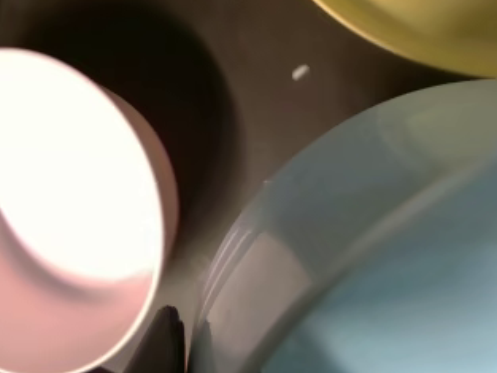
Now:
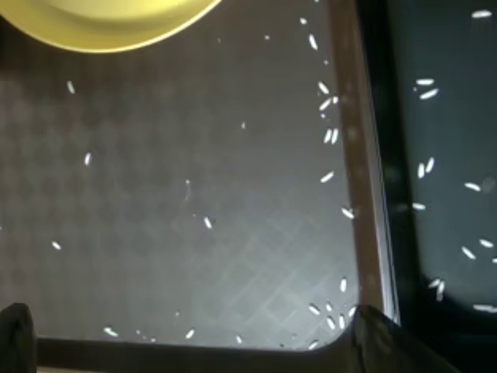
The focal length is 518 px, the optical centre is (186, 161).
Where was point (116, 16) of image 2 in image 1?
[417, 7]
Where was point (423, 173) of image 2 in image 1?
out of view
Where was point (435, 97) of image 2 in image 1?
out of view
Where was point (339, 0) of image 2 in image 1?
out of view
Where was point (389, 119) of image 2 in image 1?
out of view
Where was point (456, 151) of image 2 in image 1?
out of view
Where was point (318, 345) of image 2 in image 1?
out of view
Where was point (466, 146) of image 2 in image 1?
out of view
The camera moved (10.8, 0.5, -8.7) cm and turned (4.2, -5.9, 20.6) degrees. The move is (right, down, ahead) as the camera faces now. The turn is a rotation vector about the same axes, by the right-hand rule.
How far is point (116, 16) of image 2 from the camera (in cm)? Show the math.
Same point in image 1: (417, 7)
Lens distortion: small
Without the rotation = (417, 7) rotated by (-4.2, 5.9, -20.6) degrees = (411, -41)
Disparity in x = 411 - 116 = 295 px
Pixels from centre = 411 - 186 = 225 px
Depth = (focal length · move right - pixels from centre · move ahead) / disparity = (518 · 10.8 - 225 · (-8.7)) / 295 = (5594.4 - (-1957.5)) / 295 = 7551.9 / 295 = 25.6 cm
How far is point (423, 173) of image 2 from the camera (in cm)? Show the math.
Same point in image 1: out of view, so can't triangulate
Depth ≈ 21.8 cm
